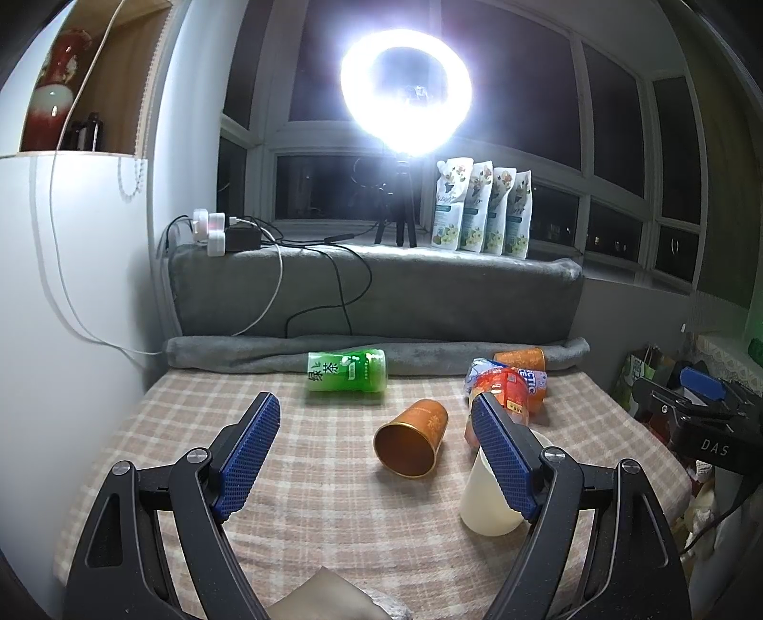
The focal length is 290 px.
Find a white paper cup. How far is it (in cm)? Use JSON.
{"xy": [486, 513], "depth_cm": 20.1}
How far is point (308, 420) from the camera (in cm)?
36.8
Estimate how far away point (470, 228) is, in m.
0.644
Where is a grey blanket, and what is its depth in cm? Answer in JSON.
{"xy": [215, 354], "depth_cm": 44.1}
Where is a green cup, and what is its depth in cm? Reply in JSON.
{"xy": [353, 371], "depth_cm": 41.0}
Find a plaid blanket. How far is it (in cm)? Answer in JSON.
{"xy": [324, 504], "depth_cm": 24.7}
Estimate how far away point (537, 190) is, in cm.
118.2
